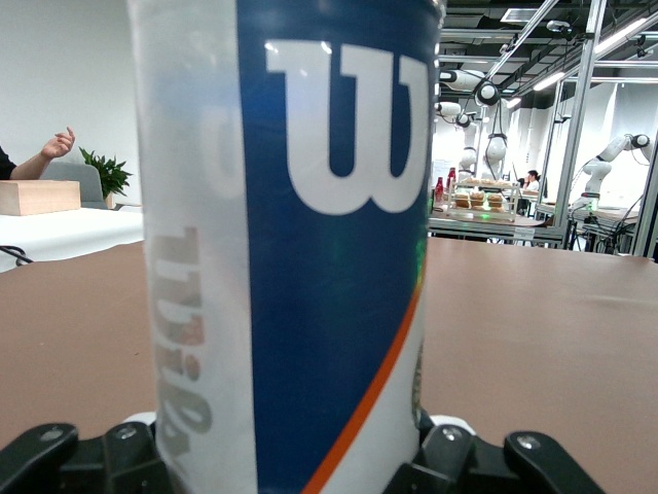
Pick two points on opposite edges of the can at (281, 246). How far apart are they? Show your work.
Physical span: about 6.0 cm
Opposite edges: (145, 246), (426, 246)
Apparent span = 426 - 145 = 281 px
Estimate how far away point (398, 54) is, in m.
0.07
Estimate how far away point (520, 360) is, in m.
0.40
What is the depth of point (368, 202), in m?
0.08
